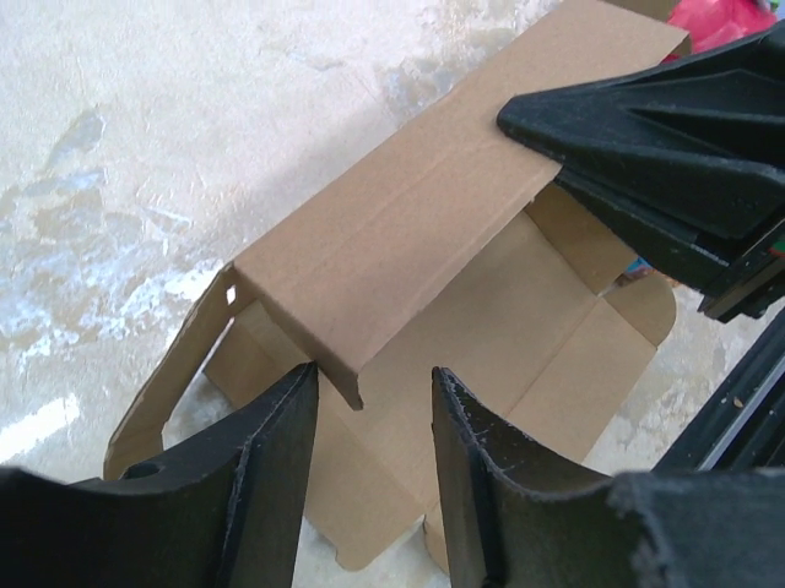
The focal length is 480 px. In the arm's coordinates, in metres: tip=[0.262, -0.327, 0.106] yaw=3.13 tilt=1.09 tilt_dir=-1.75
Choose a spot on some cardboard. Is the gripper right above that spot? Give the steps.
Cardboard: at (412, 268)
Going straight down, the gripper lands at: (321, 388)
Gap right in the image ≈ 0.004 m
Gap up in the image ≈ 0.028 m
Image right, in the arm's axes = (cos(yaw), sin(yaw)) = (cos(3.13), sin(3.13)) = (-1.000, 0.012)
Image up, in the arm's axes = (-sin(yaw), cos(yaw)) = (-0.012, -1.000)
Move = gap right × image right + gap up × image up = 0.004 × (-1.000, 0.012) + 0.028 × (-0.012, -1.000) = (-0.004, -0.028) m
New position = tip + move = (0.262, -0.327) + (-0.004, -0.028) = (0.258, -0.355) m
Distance to move = √((-0.004)² + (-0.028)²) = 0.028 m
Lined up (within 0.02 m)? 0.028 ≥ 0.02, so no
